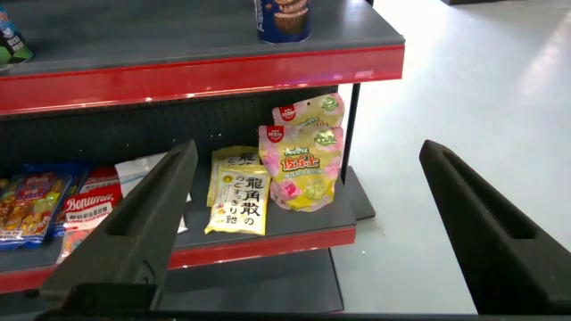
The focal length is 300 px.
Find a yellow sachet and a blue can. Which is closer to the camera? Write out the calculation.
Yellow sachet: pixel (243, 183), depth ~ 72.3 cm
Blue can: pixel (282, 14), depth ~ 32.6 cm
Compare the depths: 32.6 < 72.3
Answer: blue can
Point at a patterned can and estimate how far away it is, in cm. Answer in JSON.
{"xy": [16, 53], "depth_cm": 32.9}
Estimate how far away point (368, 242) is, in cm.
119.6
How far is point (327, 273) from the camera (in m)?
1.019
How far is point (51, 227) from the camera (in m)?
0.660
